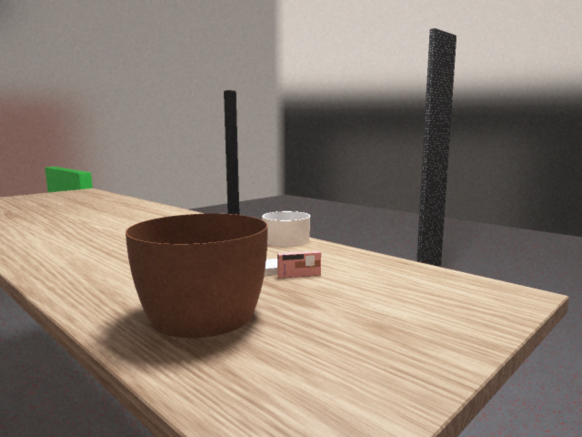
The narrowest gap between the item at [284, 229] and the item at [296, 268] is 183 mm.
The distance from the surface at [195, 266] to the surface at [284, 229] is 455 mm.
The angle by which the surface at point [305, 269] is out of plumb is 0°.
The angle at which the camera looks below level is 12°.
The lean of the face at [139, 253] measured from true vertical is 2°.
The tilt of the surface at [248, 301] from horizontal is 75°.
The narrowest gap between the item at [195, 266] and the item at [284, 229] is 277 mm.
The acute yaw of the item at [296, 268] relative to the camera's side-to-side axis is 12°.
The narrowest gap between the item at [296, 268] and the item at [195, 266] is 95 mm.
